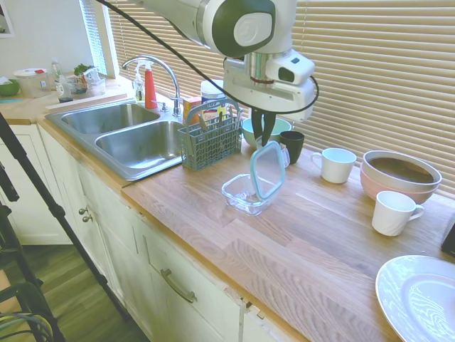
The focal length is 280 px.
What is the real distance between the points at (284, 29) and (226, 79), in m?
0.170
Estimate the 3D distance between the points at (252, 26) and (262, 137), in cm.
26.8
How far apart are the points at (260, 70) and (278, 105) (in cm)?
8.2
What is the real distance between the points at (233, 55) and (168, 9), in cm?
13.5
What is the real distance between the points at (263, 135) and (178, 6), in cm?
30.4
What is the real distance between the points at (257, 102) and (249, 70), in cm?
7.9
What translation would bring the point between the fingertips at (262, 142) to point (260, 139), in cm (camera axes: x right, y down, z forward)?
-0.6, -0.6, -0.9
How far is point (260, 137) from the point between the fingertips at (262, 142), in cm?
1.8
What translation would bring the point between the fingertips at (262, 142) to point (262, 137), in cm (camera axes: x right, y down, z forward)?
-0.3, -0.7, -2.3
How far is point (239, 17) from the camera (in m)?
0.387
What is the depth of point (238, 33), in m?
0.401
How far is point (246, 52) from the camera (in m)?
0.430
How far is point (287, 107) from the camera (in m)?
0.537
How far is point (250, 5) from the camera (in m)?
0.389
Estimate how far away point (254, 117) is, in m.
0.613
